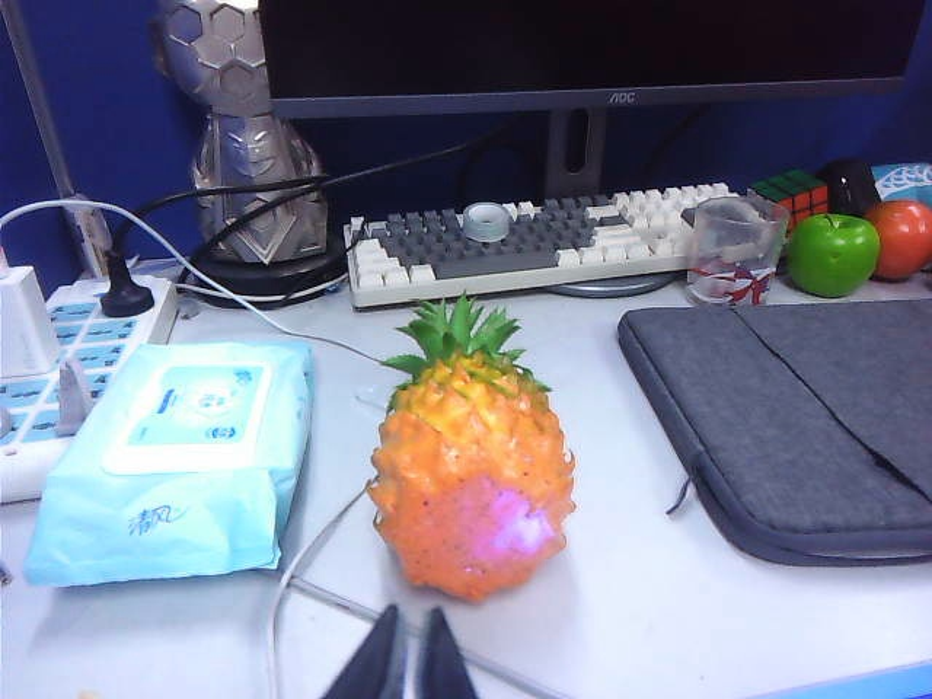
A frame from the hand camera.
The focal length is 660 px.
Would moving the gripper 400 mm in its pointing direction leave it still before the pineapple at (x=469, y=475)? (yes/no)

no

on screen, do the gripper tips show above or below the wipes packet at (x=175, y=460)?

below

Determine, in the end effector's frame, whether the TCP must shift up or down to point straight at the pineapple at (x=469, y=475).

down

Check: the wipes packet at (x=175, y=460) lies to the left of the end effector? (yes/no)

yes

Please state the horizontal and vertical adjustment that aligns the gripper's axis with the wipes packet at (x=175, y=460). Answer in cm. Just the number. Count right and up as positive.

-15.0, -13.7

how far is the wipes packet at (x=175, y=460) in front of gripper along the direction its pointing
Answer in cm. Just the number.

20.8

